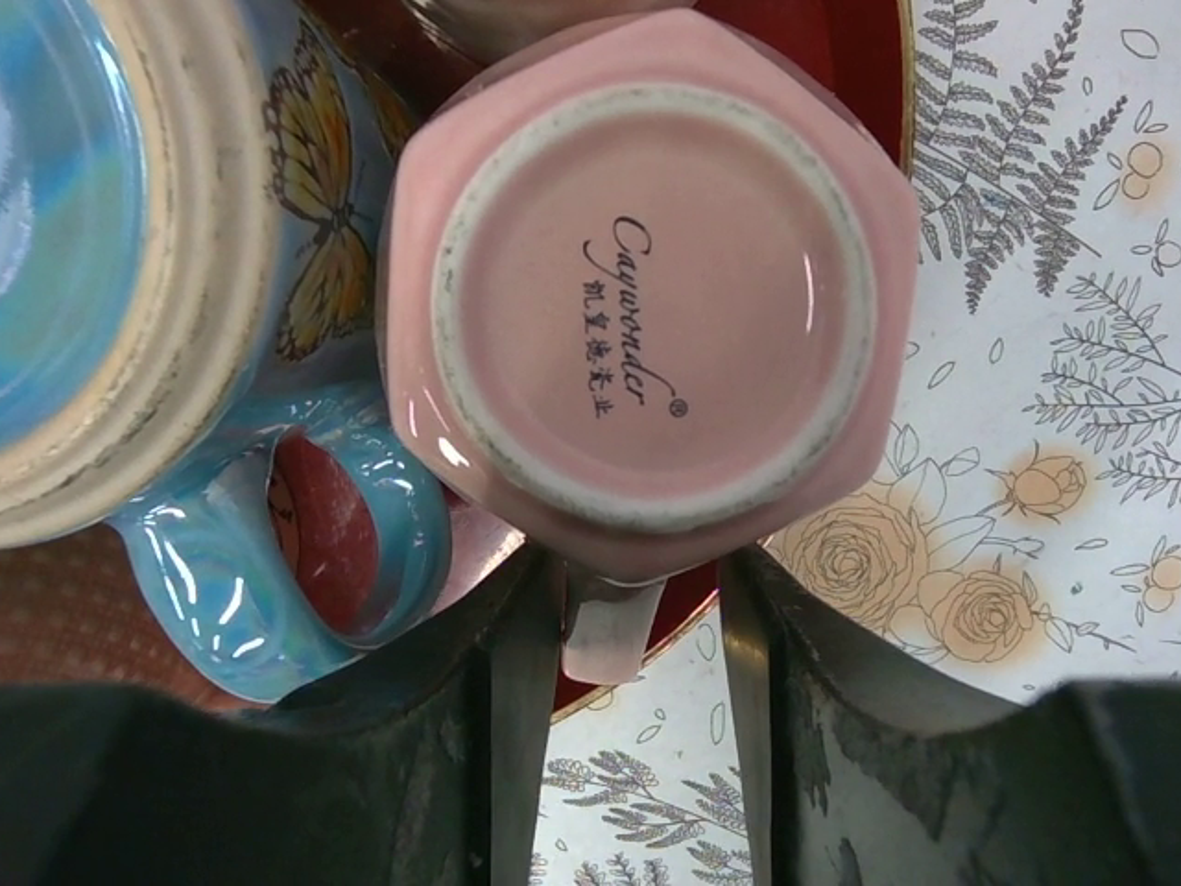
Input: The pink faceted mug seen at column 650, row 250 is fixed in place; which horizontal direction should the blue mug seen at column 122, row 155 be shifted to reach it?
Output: right
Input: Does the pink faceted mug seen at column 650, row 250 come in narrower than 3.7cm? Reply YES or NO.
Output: NO
